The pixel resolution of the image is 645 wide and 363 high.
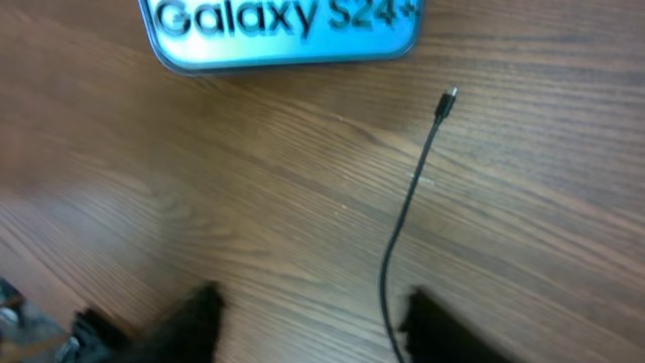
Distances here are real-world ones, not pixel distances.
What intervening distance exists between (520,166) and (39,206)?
0.660 meters

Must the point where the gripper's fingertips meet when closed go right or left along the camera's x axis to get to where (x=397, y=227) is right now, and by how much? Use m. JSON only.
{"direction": "right", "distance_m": 0.074}

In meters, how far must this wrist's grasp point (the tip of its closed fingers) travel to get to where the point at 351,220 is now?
0.232

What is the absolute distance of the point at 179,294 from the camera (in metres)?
0.405

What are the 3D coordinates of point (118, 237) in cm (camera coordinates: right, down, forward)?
(-27.7, 7.9, 44.6)

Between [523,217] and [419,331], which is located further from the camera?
[523,217]

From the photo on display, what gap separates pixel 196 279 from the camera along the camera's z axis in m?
0.396

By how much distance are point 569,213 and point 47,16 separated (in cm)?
72.9

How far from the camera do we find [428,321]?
0.253 ft

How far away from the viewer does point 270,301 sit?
0.358 meters

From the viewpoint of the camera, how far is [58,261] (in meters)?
0.493

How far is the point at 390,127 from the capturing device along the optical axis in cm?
31.1

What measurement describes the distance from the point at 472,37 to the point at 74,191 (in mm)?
555

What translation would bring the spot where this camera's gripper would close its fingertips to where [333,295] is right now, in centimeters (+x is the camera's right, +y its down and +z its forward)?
(1.4, 8.3, 23.6)

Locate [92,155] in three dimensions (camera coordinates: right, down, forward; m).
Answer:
(-0.328, -0.035, 0.466)

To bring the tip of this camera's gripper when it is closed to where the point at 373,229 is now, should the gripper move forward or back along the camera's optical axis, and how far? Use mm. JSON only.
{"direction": "forward", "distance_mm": 222}

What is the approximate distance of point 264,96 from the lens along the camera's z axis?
1.188 feet

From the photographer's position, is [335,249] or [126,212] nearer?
[335,249]

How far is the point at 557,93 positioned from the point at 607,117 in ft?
0.126

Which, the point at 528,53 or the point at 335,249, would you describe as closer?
the point at 528,53

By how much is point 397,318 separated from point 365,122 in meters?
0.189

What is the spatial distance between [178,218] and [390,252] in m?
0.262

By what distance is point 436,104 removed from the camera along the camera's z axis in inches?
11.63

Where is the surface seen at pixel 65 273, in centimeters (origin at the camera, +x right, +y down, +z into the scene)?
(-38.5, 14.1, 48.8)

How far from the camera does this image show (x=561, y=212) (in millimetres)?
259

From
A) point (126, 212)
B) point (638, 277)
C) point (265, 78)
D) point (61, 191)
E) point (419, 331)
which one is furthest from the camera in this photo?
point (61, 191)

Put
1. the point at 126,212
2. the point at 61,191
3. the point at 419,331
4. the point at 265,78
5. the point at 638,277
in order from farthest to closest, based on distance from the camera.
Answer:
the point at 61,191
the point at 126,212
the point at 265,78
the point at 638,277
the point at 419,331
